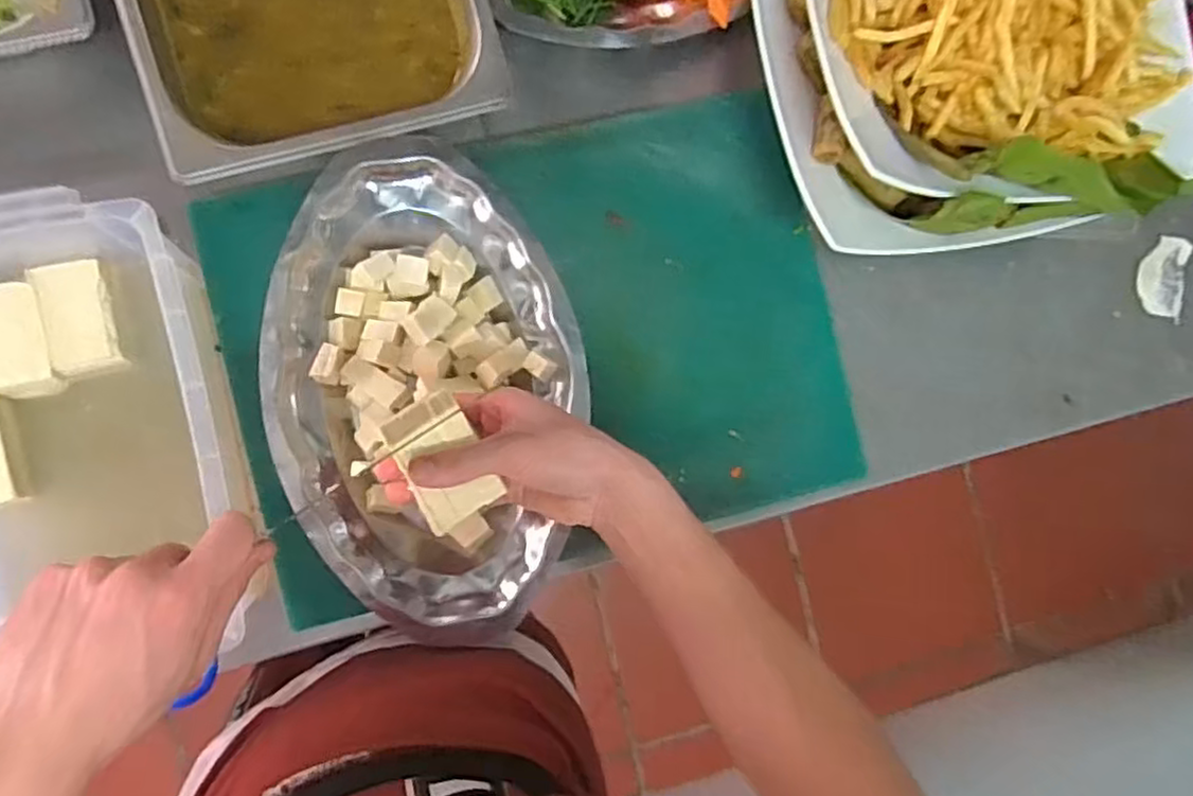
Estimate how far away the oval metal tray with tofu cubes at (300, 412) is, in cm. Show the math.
Edge pixels: (422, 138), (422, 635)
Actual span ≈ 39.6 cm
Span in the image = 635 - 138 = 497 px
Focal length ≈ 740 px
Depth = focal length · actual span / span in the image = 740 · 39.6 / 497 = 59.0 cm
